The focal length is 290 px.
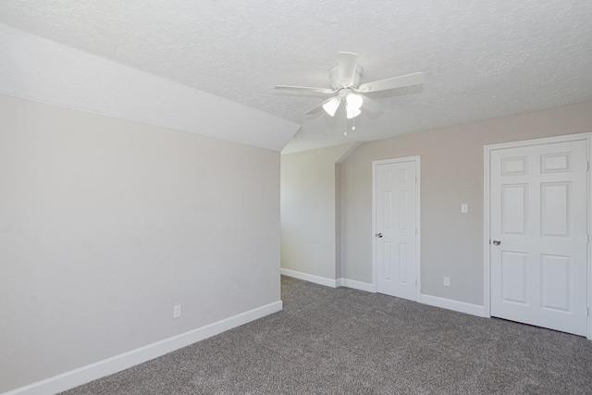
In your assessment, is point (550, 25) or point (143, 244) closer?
point (550, 25)

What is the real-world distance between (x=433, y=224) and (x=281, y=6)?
343 cm

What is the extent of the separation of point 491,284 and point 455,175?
1.39 metres

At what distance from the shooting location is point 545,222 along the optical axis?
3.19m

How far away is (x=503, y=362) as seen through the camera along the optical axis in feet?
8.34

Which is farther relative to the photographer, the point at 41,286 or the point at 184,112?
the point at 184,112

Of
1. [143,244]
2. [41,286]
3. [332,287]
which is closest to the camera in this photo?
[41,286]

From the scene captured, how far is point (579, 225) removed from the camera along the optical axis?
301 centimetres

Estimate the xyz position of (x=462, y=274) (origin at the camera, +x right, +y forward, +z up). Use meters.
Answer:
(2.12, 3.74, -0.98)

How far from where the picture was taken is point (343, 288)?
4.82 m

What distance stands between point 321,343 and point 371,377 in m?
0.67

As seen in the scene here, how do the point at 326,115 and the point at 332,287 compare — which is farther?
the point at 332,287

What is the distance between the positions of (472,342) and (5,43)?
4312 millimetres

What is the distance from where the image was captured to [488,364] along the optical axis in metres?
2.50

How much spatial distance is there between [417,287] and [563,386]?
76.6 inches

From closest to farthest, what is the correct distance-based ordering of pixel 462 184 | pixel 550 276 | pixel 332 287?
pixel 550 276
pixel 462 184
pixel 332 287

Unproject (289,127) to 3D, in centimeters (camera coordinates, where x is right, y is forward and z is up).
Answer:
(-8, 354, 85)

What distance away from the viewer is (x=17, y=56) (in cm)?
180

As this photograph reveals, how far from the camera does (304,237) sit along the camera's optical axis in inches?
210

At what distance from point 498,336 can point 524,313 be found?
1.91ft

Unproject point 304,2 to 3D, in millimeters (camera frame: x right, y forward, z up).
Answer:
(44, 1455, 968)

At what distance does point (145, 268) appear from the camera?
264 cm

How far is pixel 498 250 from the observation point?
137 inches
